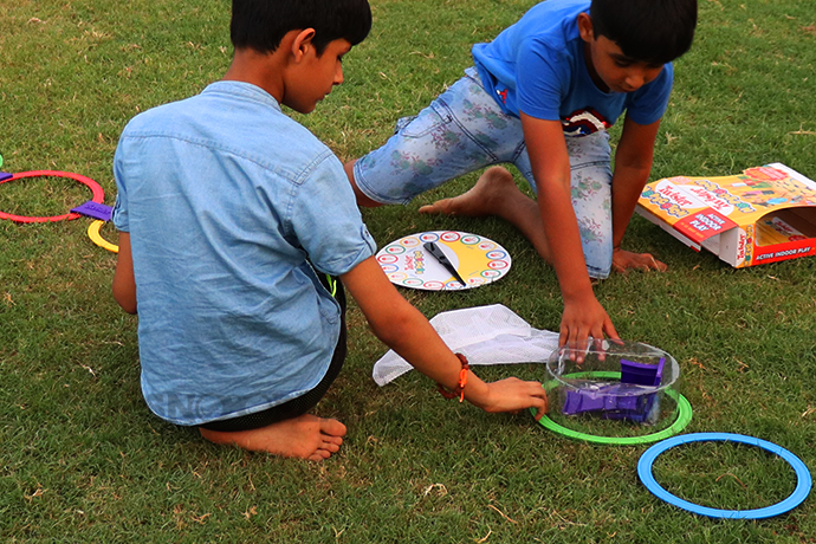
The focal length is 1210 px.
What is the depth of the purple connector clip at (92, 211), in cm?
477.1
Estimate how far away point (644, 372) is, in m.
3.602
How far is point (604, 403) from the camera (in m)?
3.600
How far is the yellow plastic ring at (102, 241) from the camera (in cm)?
456.2
